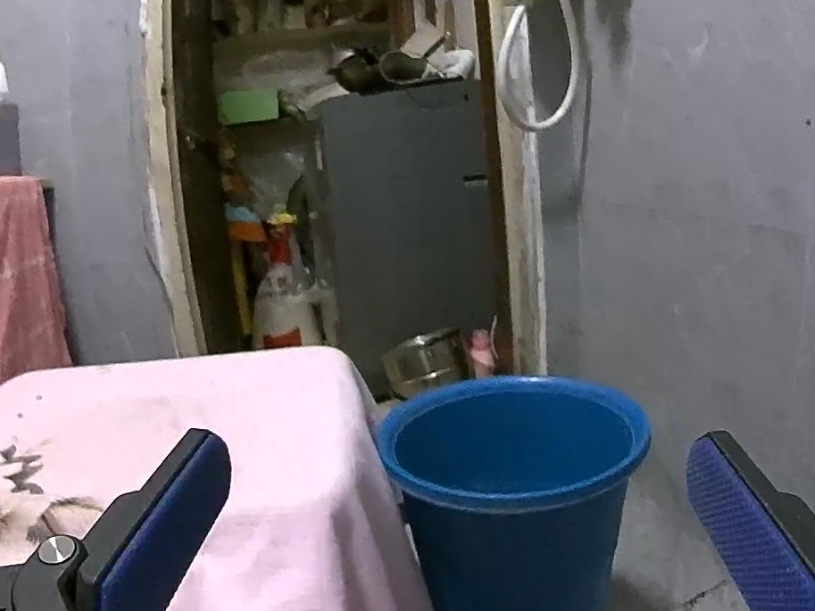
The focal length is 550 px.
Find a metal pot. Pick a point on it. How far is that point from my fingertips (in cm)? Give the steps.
Where the fingertips would meet: at (455, 425), depth ≈ 12.9 cm
Metal pot: at (424, 361), depth ≈ 127.8 cm
Forward = object depth − fingertip depth = 127.8 − 12.9 = 114.9 cm
Right of the fingertips ≈ -6.3 cm
Down from the fingertips ≈ 16.9 cm
Straight-line distance = √(forward² + right² + down²) = √(114.9² + (-6.3)² + 16.9²) = 116.3 cm
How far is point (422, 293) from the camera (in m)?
1.47
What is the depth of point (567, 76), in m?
1.04
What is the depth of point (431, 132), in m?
1.41
